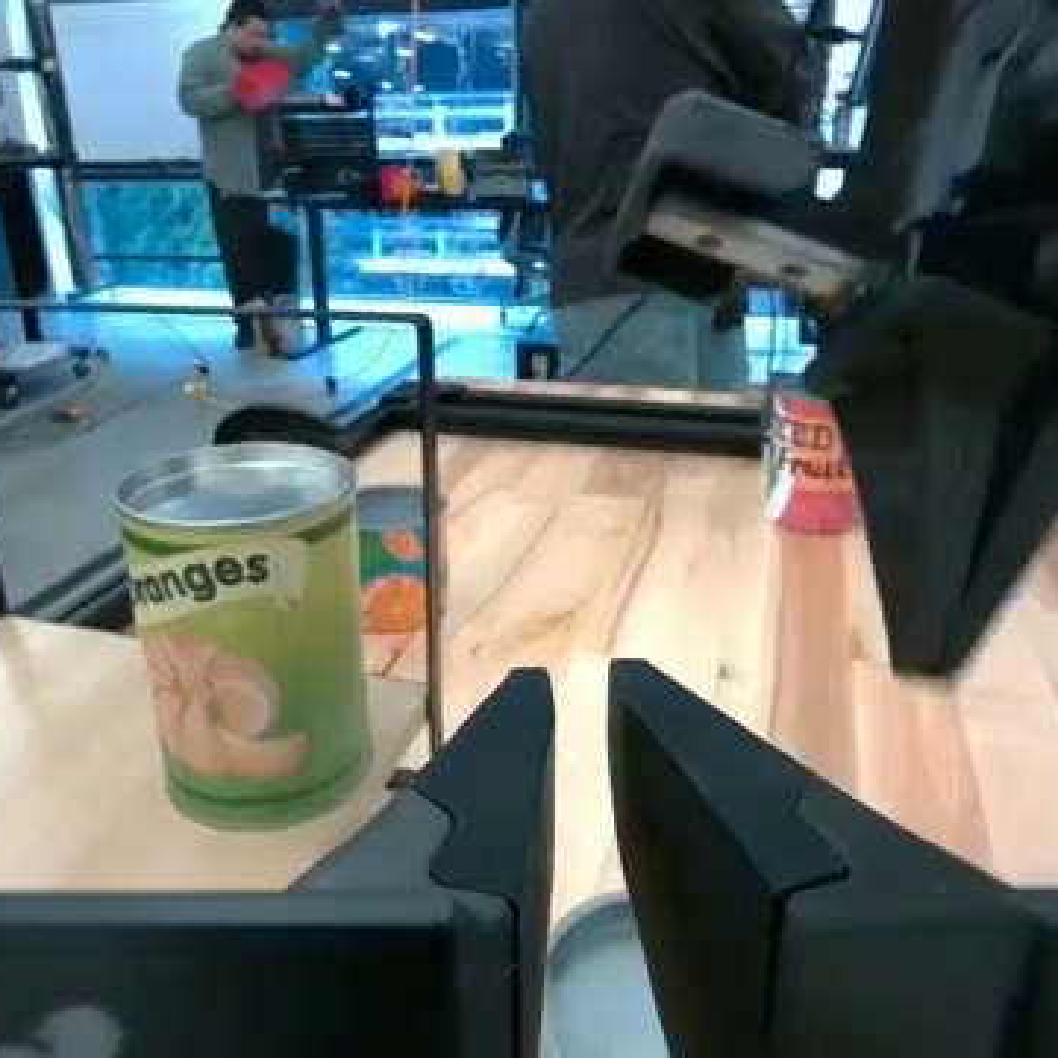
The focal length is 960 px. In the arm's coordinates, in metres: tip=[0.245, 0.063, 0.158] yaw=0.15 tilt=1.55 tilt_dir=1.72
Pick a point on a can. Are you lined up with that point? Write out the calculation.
Can: pixel (236, 509)
Where the gripper would land if lowered vertically: below the image
Error right in the image: about -0.080 m
Error up in the image: about 0.153 m
Image right, in the arm's axes = (cos(yaw), sin(yaw)) = (cos(0.15), sin(0.15)) = (0.989, 0.149)
Image up, in the arm's axes = (-sin(yaw), cos(yaw)) = (-0.149, 0.989)
Move = error right * image right + error up * image up = -0.080 * (0.989, 0.149) + 0.153 * (-0.149, 0.989) = (-0.102, 0.139) m
Target = tip + move = (0.245, 0.063) + (-0.102, 0.139) = (0.143, 0.202) m
Length of the move = sqrt((-0.102)^2 + 0.139^2) = 0.172 m
Lined up (within 0.02 m)? 0.172 >= 0.02, so no
